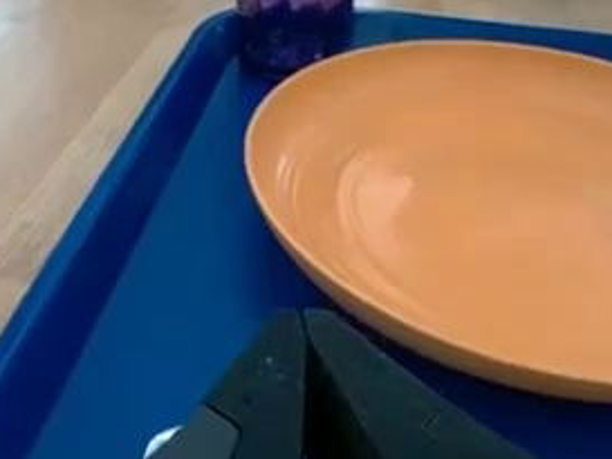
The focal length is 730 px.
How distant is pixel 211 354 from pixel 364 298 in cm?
6.8

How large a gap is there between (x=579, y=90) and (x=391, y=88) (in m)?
0.100

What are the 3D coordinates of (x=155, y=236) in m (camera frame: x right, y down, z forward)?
(-0.070, 0.003, 0.333)

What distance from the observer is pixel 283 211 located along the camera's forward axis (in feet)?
1.029

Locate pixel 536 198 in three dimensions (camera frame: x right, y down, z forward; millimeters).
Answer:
(112, -15, 370)

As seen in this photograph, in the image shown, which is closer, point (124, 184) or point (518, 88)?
point (124, 184)

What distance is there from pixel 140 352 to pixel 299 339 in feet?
0.646

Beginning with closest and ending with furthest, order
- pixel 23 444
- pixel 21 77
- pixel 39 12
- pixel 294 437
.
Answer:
pixel 294 437
pixel 23 444
pixel 21 77
pixel 39 12

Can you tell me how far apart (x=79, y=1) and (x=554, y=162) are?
0.364 m

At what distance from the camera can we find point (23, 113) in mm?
410

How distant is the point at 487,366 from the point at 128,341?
0.442ft

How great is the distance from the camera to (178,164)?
38.0 centimetres

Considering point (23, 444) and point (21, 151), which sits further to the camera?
point (21, 151)

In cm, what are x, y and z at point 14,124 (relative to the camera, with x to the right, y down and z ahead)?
(-16.6, -6.0, 39.8)

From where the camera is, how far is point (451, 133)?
0.398 m

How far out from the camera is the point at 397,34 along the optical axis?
1.587 ft

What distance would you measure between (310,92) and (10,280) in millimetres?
175

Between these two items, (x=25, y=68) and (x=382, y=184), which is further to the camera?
(x=25, y=68)

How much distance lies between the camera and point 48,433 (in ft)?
0.806

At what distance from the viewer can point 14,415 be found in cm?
23.6

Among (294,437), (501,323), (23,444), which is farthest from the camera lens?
(501,323)

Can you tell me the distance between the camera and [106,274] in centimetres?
30.0

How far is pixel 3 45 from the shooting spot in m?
0.475
